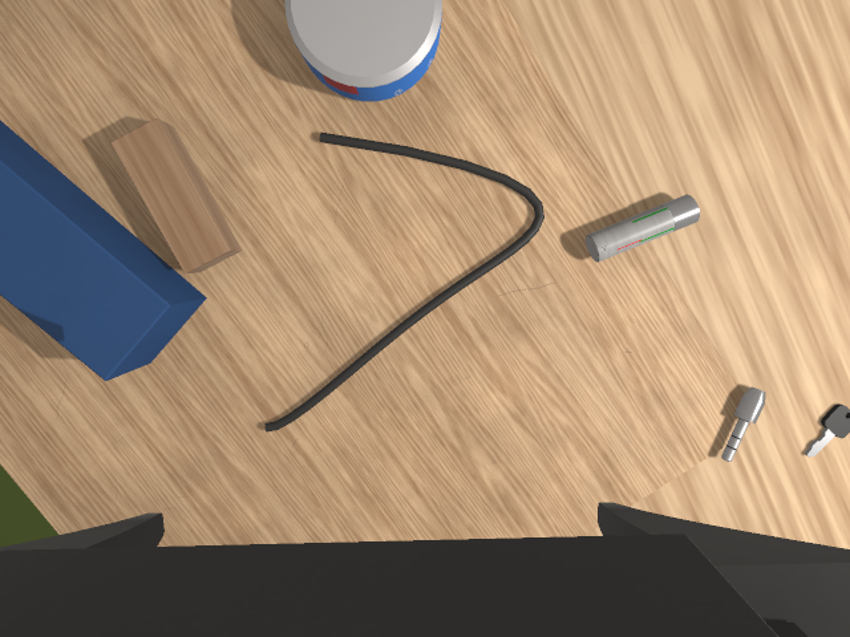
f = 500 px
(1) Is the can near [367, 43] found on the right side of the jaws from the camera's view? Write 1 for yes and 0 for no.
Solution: 0
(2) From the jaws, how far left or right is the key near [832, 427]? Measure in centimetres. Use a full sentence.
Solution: Laterally, the key near [832, 427] lies away from the gripper tips by 28.4 centimetres to the right.
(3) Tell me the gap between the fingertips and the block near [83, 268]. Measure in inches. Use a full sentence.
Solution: Measured at the fingertips, my distance to the block near [83, 268] is 9.5 inches.
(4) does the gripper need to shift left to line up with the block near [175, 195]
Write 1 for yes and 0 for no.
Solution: 1
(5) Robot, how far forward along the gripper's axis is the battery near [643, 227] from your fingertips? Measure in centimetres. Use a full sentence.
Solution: Only counting the approach direction, the battery near [643, 227] is forward of the fingertip plane by 19.4 centimetres.
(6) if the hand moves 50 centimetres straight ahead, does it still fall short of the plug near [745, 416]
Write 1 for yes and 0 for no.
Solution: 0
